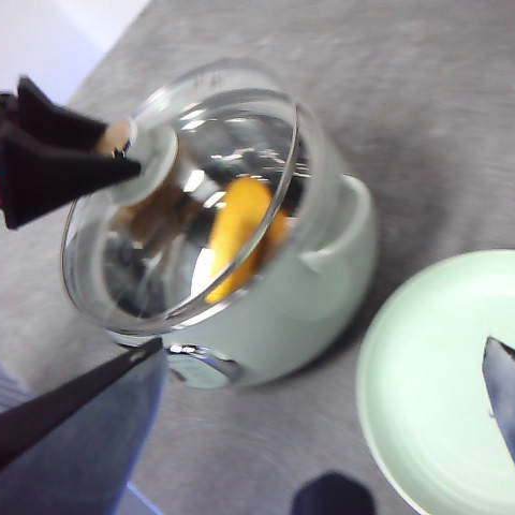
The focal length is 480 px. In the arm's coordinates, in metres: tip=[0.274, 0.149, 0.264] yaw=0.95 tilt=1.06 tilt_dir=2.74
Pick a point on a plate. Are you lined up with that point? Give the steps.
Plate: pixel (432, 435)
Where the gripper would land, going straight down: (462, 511)
Gap right in the picture ≈ -0.012 m
Gap up in the picture ≈ 0.049 m
Picture right, in the arm's axes = (cos(yaw), sin(yaw)) = (cos(0.95), sin(0.95)) = (0.582, 0.813)
Picture up, in the arm's axes = (-sin(yaw), cos(yaw)) = (-0.813, 0.582)
Move = gap right * picture right + gap up * picture up = -0.012 * (0.582, 0.813) + 0.049 * (-0.813, 0.582) = (-0.047, 0.019) m
New position = tip + move = (0.274, 0.149) + (-0.047, 0.019) = (0.227, 0.168) m
Distance to move = sqrt((-0.047)^2 + 0.019^2) = 0.051 m
Lined up (within 0.02 m)? 0.051 >= 0.02, so no
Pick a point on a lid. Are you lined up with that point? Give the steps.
Lid: pixel (173, 241)
Where the gripper would land, going straight down: (462, 511)
Gap right in the picture ≈ -0.226 m
Gap up in the picture ≈ 0.234 m
Picture right, in the arm's axes = (cos(yaw), sin(yaw)) = (cos(0.95), sin(0.95)) = (0.582, 0.813)
Picture up, in the arm's axes = (-sin(yaw), cos(yaw)) = (-0.813, 0.582)
Move = gap right * picture right + gap up * picture up = -0.226 * (0.582, 0.813) + 0.234 * (-0.813, 0.582) = (-0.322, -0.048) m
New position = tip + move = (0.274, 0.149) + (-0.322, -0.048) = (-0.048, 0.101) m
Distance to move = sqrt((-0.322)^2 + (-0.048)^2) = 0.326 m
Lined up (within 0.02 m)? 0.326 >= 0.02, so no
